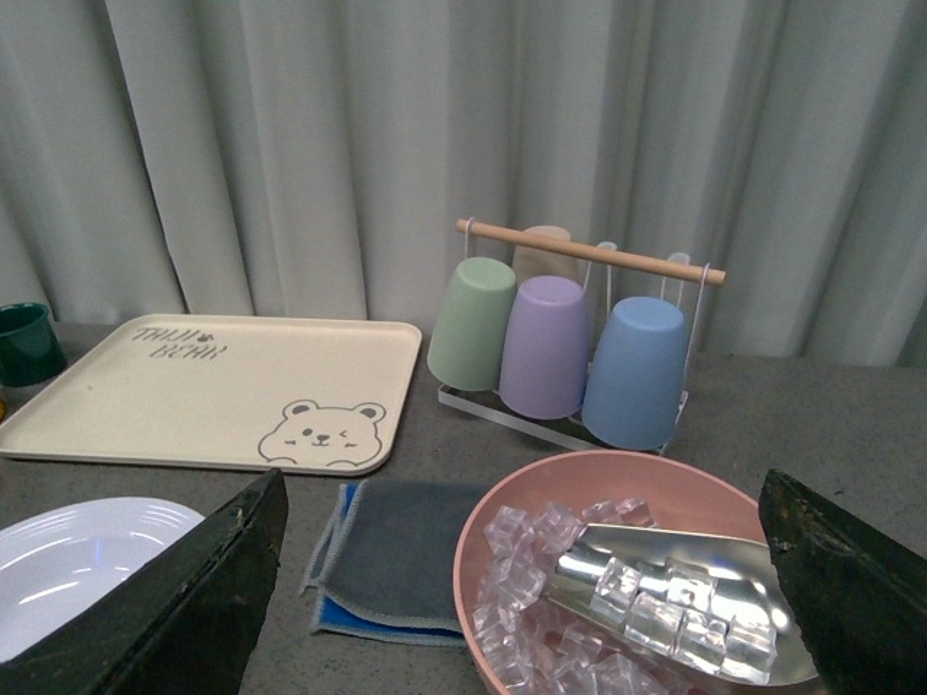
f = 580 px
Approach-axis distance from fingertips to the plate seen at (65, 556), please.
0.206 m along the approach axis.

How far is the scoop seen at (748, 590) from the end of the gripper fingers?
roughly 0.261 m

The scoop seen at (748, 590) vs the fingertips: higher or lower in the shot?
In the shot, the scoop seen at (748, 590) appears lower than the fingertips.

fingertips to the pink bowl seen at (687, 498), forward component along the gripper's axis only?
Around 0.205 m forward.

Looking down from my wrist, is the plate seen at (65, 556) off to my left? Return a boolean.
True

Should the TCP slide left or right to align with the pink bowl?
The answer is right.

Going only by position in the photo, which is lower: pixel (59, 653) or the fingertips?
Pixel (59, 653) is lower in the photo.

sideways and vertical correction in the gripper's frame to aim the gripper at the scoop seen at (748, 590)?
Aligning the claw with the scoop seen at (748, 590) in the gripper's own frame takes 0.139 m right and 0.185 m down.

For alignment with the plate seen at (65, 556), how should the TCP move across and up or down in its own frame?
Move the gripper 0.296 m left and 0.263 m down.

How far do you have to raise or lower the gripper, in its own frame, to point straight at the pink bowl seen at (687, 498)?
It's 0.202 m down in the gripper's frame.

